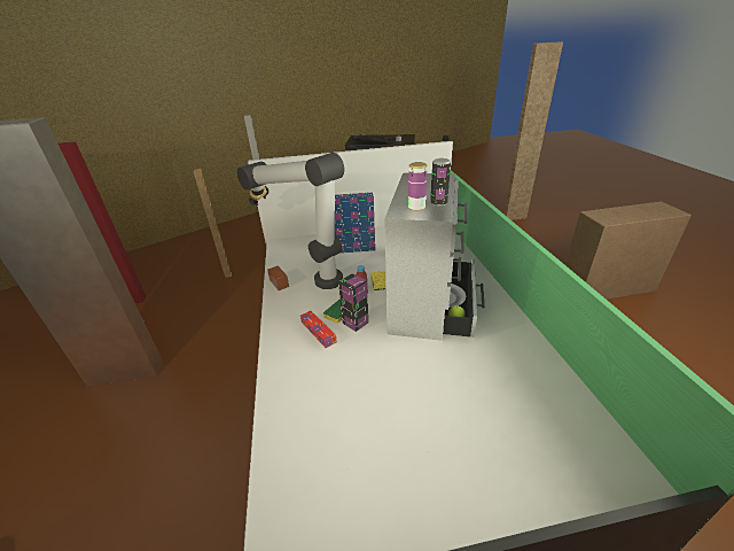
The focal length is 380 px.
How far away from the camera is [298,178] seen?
1.384 metres

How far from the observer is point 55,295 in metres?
1.753

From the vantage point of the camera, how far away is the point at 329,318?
56.09 inches

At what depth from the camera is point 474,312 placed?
1264 millimetres

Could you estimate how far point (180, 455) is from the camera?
5.624ft

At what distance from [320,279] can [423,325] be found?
1.718 feet

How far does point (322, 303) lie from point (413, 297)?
43.6cm

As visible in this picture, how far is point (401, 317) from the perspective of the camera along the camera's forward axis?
4.247 ft

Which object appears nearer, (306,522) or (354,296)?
(306,522)

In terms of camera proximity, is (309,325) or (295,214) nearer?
(309,325)

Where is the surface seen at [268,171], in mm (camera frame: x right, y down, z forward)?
(-379, -402, 1457)

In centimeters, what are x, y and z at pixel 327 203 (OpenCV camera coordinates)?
(-14.6, -26.4, 138.5)

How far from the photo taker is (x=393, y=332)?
1340 mm

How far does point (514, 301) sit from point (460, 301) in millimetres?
221

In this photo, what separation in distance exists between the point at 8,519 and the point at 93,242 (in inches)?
45.65

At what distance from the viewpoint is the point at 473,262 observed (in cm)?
152.8

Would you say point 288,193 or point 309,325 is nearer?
point 309,325
